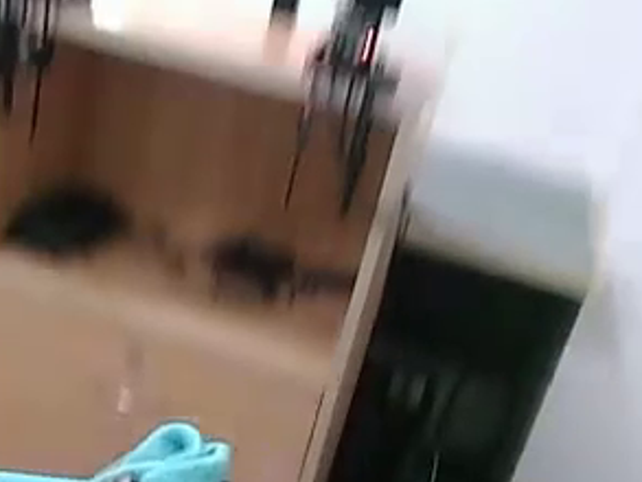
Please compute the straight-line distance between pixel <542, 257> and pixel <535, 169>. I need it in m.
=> 0.24 meters.
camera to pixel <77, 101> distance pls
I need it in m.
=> 1.29 meters.
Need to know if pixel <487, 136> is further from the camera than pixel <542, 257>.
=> Yep.
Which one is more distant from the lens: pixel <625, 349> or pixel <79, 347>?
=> Pixel <625, 349>.
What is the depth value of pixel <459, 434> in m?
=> 1.45 meters.
